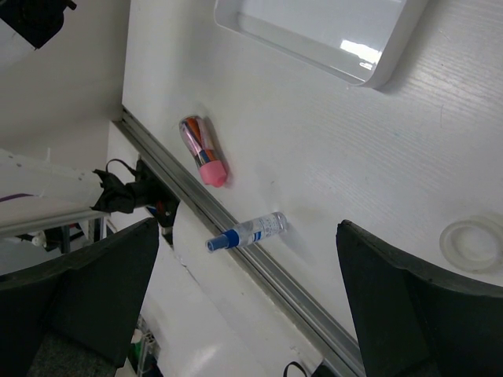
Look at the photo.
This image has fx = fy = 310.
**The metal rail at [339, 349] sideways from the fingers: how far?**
right by 12.1 centimeters

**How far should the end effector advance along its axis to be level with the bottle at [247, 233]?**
13.5 centimeters

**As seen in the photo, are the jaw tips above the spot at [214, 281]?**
yes

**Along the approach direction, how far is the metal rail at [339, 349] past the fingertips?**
2.1 centimeters

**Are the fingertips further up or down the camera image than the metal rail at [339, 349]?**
up

